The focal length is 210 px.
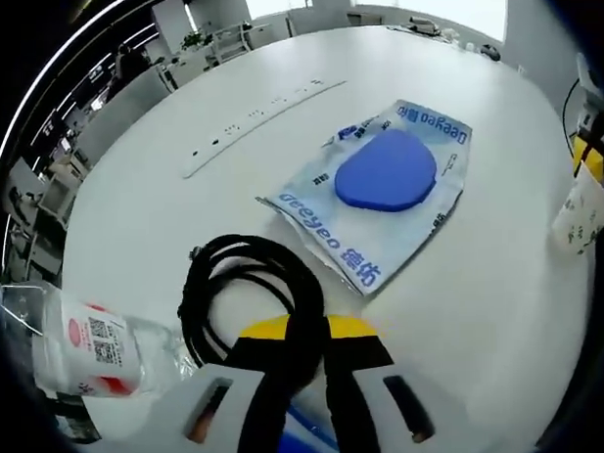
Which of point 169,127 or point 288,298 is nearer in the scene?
point 288,298

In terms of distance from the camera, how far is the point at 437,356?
97 millimetres

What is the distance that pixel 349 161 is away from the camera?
172mm

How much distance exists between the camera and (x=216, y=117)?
293mm

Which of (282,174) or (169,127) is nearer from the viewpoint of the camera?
(282,174)

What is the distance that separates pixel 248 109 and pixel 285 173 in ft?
0.58

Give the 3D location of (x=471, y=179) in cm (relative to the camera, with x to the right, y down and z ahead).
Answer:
(17.2, -4.8, 15.4)

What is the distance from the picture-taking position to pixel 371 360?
0.07 meters

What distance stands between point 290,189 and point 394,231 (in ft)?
0.29

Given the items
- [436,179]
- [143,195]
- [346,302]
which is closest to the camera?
[346,302]

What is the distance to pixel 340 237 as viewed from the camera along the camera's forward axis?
13.7 centimetres

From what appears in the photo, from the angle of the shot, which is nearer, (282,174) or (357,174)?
(357,174)

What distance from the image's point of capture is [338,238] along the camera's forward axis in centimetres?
13.6

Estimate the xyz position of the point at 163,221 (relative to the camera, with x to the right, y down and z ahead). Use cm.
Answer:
(-15.9, -0.6, 20.0)

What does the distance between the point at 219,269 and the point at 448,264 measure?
17.9 centimetres

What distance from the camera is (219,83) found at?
407 millimetres

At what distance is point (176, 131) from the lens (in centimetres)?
31.2

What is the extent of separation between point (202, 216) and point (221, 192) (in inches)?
1.28

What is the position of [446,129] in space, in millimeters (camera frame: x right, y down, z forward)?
(158, -107, 167)

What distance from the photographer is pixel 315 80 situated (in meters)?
0.30

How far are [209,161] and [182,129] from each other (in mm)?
164

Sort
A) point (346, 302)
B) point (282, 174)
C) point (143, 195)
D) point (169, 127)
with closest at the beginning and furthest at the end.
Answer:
1. point (346, 302)
2. point (282, 174)
3. point (143, 195)
4. point (169, 127)

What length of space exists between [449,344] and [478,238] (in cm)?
9.1
